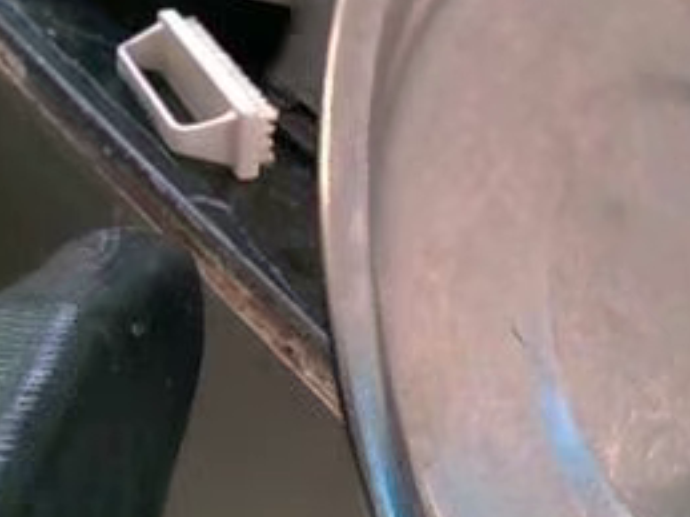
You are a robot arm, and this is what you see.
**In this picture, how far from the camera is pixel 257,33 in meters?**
0.449

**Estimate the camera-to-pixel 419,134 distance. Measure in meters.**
0.137

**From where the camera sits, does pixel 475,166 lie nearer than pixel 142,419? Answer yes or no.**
no

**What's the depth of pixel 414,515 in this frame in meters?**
0.089

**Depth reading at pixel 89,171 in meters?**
0.335

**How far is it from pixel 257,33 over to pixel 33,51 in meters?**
0.111

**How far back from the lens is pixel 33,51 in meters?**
0.366

